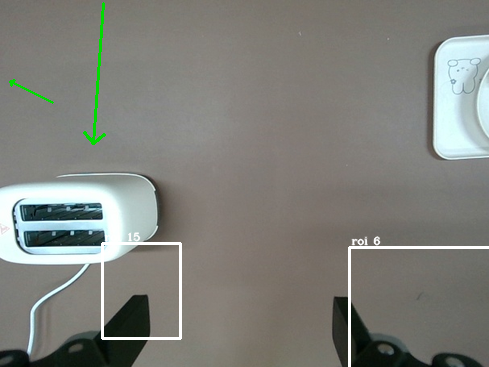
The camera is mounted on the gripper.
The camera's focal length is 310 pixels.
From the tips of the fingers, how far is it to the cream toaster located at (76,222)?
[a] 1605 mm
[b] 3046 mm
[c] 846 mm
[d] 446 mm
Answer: d
